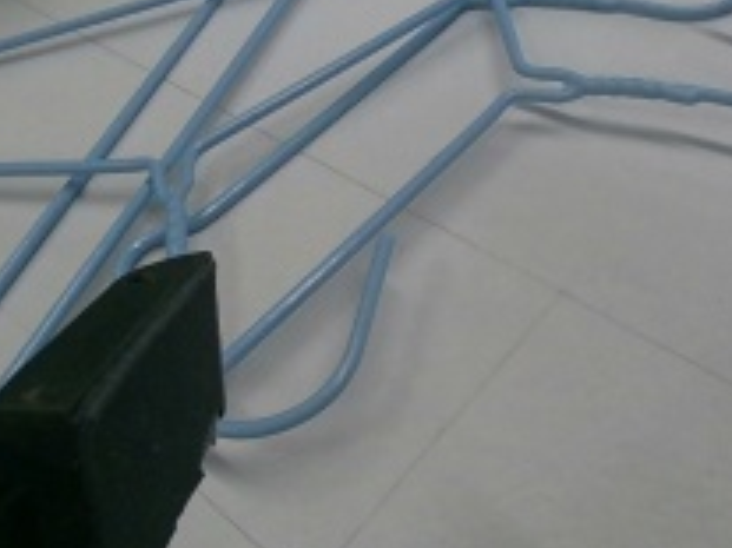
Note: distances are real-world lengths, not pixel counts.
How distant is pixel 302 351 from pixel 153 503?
4.61 inches

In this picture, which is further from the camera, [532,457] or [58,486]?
[532,457]

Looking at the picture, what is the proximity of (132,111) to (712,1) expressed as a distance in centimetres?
20.3

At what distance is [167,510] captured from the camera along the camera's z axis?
0.081 m

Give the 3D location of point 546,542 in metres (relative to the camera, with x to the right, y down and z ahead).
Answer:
(0.037, 0.055, 0.155)

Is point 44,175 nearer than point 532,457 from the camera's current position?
No

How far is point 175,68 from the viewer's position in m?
0.281

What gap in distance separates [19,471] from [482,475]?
0.116m

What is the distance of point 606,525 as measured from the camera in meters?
0.155

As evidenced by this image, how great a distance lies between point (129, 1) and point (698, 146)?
0.745ft

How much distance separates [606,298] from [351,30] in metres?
0.146

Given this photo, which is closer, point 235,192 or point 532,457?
point 532,457

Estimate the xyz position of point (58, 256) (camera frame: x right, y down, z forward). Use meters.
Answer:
(-0.089, -0.005, 0.231)

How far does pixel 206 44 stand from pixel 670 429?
21.2 centimetres

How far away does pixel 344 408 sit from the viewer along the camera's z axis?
0.183 meters

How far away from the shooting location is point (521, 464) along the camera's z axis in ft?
0.544

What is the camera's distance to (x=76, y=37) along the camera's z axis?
304 mm

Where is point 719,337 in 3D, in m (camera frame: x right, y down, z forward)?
(0.084, 0.015, 0.176)

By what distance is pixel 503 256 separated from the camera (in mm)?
202

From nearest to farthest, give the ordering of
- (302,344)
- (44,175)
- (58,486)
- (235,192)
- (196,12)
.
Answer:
(58,486) → (302,344) → (235,192) → (44,175) → (196,12)

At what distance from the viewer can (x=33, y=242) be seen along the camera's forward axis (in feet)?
0.769

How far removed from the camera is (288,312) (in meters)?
0.201

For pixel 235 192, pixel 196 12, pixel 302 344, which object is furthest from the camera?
pixel 196 12
